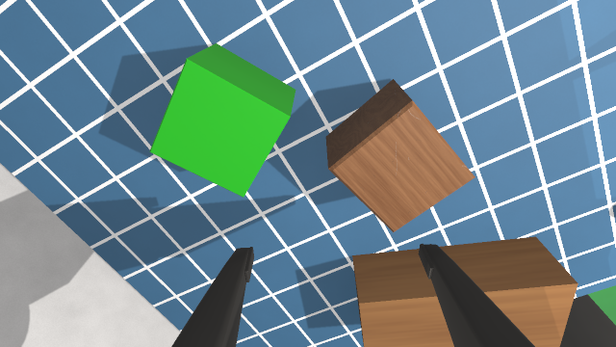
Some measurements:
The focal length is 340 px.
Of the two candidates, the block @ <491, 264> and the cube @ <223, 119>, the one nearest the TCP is the cube.
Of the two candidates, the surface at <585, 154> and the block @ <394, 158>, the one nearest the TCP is the block @ <394, 158>.
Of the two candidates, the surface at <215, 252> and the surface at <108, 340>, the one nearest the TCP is the surface at <215, 252>.
